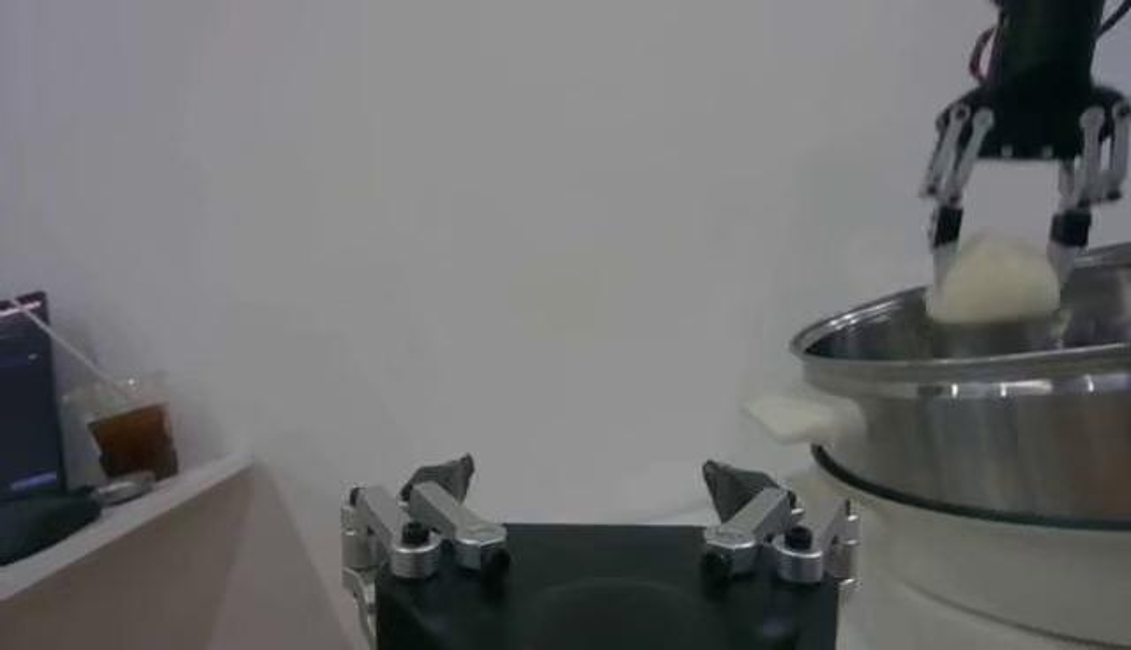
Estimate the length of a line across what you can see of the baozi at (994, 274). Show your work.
Physical size ≈ 5.5 cm
Edges: (994, 232), (994, 322)
Size in pixels = 322 - 232 = 90 px
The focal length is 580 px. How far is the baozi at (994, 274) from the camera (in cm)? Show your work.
Depth = focal length × physical size / size in pixels = 580 × 5.5 / 90 = 35.4 cm
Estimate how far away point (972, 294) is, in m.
0.355
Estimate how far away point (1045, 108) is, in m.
0.317
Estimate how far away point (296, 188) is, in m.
0.674
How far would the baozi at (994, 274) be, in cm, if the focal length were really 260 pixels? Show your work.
Depth = focal length × physical size / size in pixels = 260 × 5.5 / 90 = 15.9 cm
